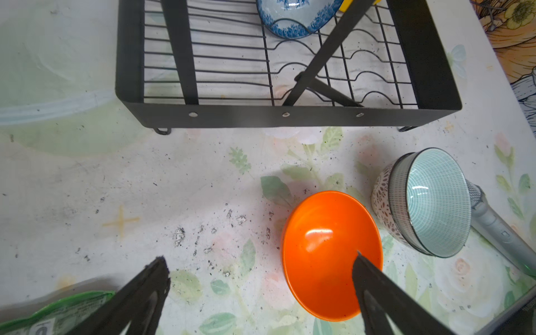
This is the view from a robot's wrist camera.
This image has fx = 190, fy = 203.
Reading the camera's view from left to right, is the gripper reached before the green packet at (63, 307)?

No.

Should the operator aim the camera further left or right to frame the mint bowl at (434, 200) in the middle?

Right.

